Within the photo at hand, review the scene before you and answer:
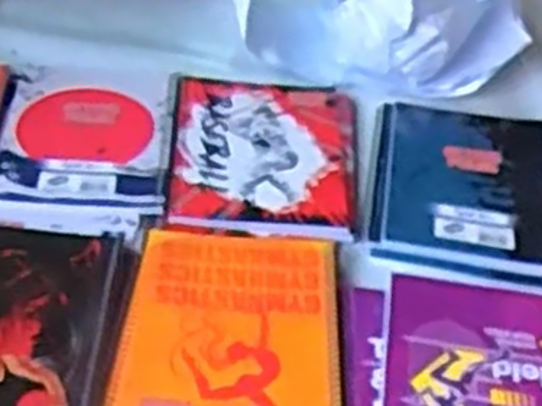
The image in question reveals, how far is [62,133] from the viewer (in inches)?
34.64

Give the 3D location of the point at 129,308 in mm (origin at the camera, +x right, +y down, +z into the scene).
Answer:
(-104, 77, 742)

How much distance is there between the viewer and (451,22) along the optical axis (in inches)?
38.04

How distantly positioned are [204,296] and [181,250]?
0.05 meters

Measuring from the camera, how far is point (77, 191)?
2.745 ft

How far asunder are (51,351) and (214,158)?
24.9cm

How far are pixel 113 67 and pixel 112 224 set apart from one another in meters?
0.22

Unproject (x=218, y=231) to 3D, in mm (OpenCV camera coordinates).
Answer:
(-42, 23, 822)

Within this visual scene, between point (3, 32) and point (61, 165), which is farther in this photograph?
point (3, 32)

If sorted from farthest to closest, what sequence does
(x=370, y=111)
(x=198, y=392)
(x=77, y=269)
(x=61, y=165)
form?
(x=370, y=111)
(x=61, y=165)
(x=77, y=269)
(x=198, y=392)

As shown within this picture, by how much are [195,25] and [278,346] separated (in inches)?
16.92

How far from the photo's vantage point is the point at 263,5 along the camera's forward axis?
1.09 meters

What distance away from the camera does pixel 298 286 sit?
0.78 metres

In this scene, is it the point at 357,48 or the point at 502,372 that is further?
the point at 357,48

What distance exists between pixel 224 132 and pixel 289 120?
6.5 centimetres

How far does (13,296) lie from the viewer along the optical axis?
74.4cm

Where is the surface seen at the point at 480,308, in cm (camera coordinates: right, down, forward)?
(15.8, 7.9, 78.4)

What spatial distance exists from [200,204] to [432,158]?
0.730ft

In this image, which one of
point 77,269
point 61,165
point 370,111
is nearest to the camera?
point 77,269

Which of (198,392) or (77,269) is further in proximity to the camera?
(77,269)

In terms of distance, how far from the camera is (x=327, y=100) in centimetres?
96.1

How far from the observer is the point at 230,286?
77.6 centimetres

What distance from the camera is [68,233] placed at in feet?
2.63
